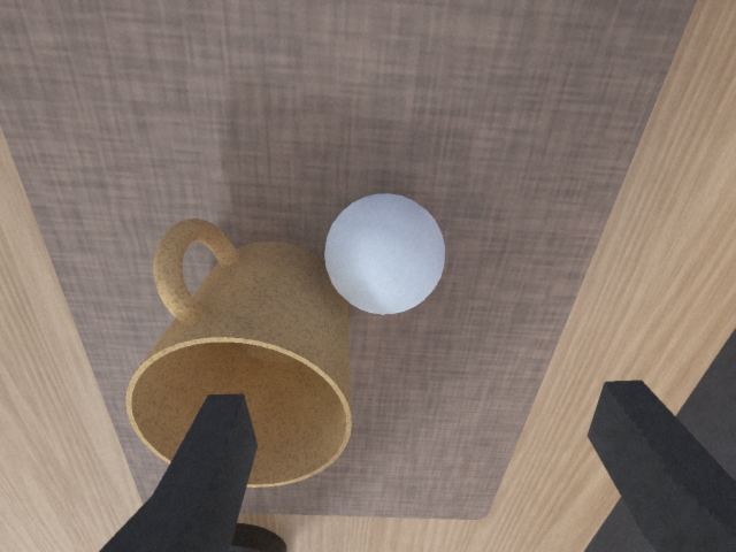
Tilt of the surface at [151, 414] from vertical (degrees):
3
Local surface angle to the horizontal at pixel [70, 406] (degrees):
0
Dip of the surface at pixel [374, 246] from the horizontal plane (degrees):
36
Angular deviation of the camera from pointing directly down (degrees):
31
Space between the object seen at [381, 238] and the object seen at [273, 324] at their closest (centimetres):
0.7
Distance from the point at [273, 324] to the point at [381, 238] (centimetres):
5.5
